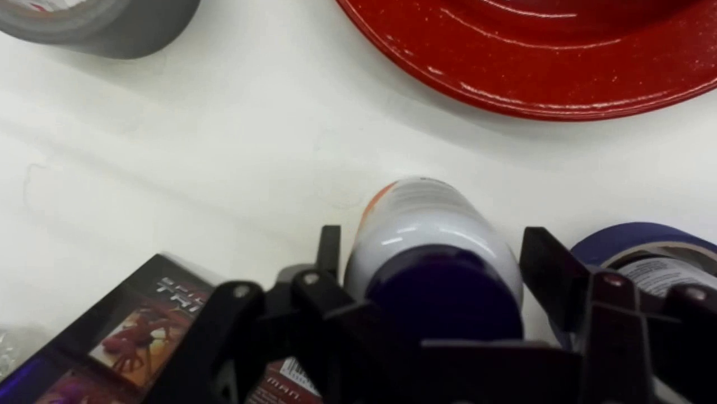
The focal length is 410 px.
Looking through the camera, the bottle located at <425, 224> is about 5.3 in away.
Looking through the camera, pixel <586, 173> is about 8.5 in away.
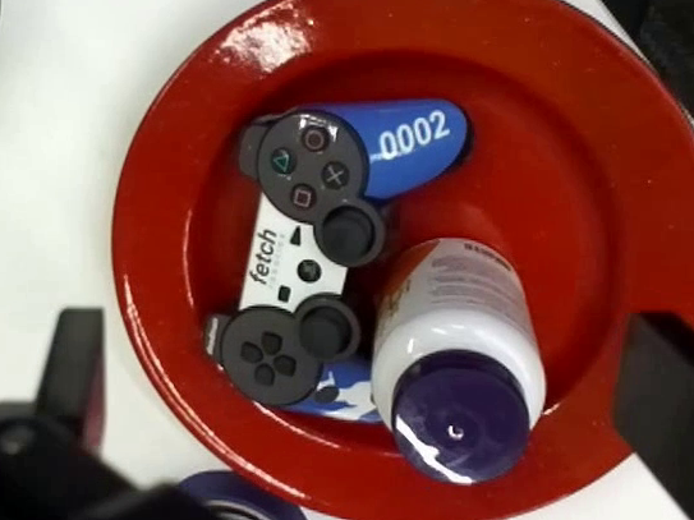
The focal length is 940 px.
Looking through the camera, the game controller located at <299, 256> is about 16.2 in away.
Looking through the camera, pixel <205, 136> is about 16.4 in away.
